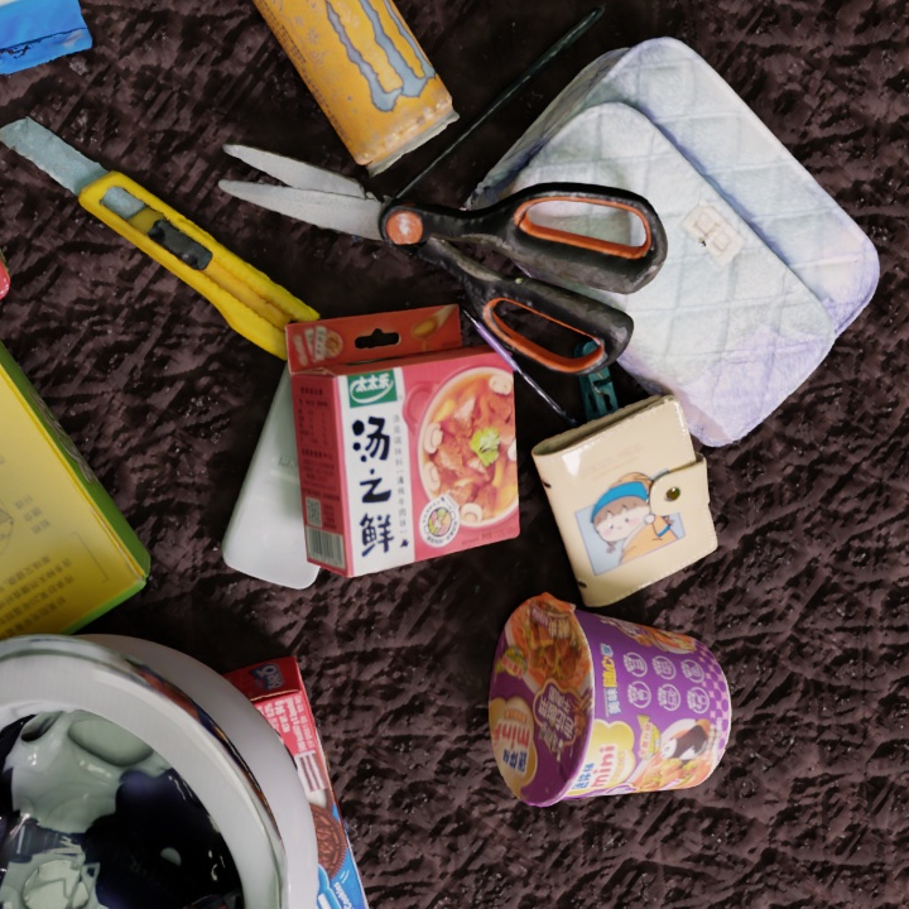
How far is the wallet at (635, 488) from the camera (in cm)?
63.7
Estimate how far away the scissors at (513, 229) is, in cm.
58.9
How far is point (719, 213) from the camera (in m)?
0.572
